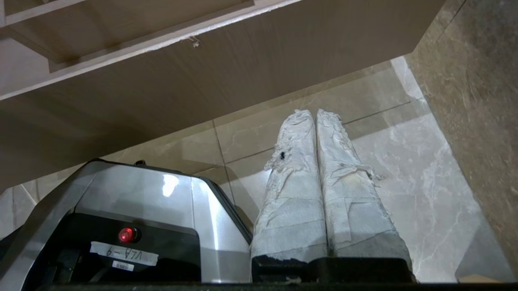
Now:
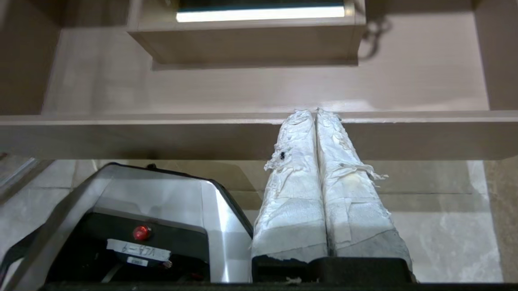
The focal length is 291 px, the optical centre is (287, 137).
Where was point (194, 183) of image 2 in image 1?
[183, 180]
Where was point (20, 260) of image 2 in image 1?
out of view
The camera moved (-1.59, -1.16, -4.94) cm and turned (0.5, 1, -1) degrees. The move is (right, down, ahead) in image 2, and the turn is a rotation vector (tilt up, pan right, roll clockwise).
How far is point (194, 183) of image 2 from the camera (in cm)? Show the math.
In image 1: (183, 180)
Lens distortion: small
Corrected for the turn = (183, 180) rotated by (-0.5, -1, 1) degrees = (176, 181)
Disparity in x = 176 - 194 = -18 px
Pixels from centre = 176 - 287 = -111 px
Depth = (focal length * move right - pixels from centre * move ahead) / disparity = (291 * (-1.59) - (-111) * (-4.94)) / (-18) = (-462.69 - 548.34) / (-18) = -1011.03 / (-18) = 56.2 cm
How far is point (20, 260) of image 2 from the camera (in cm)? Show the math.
In image 1: out of view, so can't triangulate
Estimated depth: about 59.0 cm
